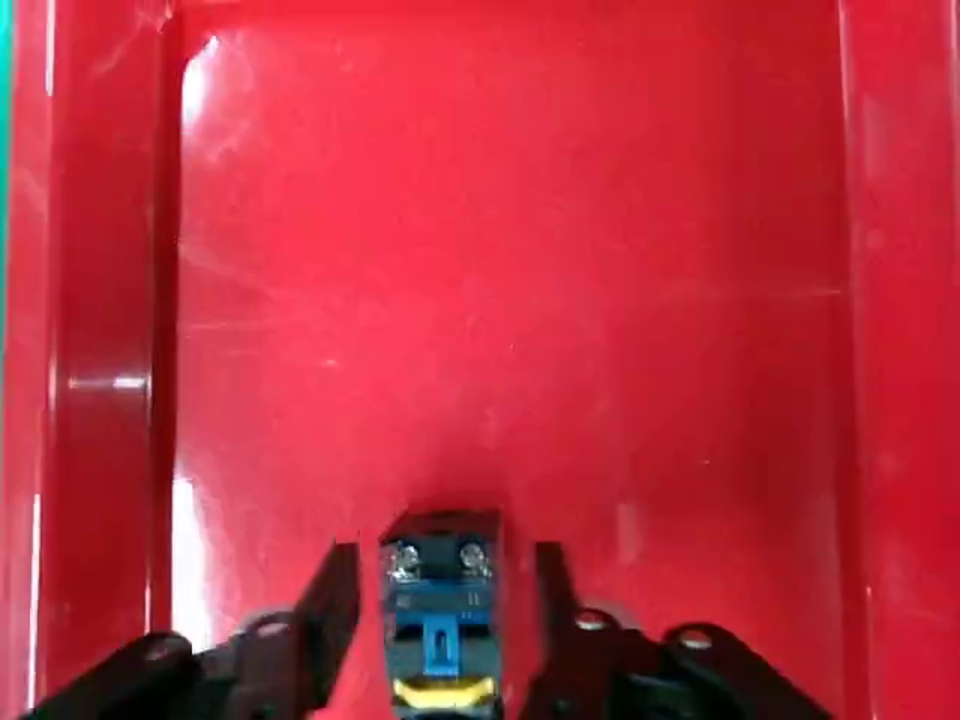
estimated depth of the red tray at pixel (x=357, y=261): 180 mm
wrist-cam TCP alignment to the red tray: left: 30 mm and up: 83 mm
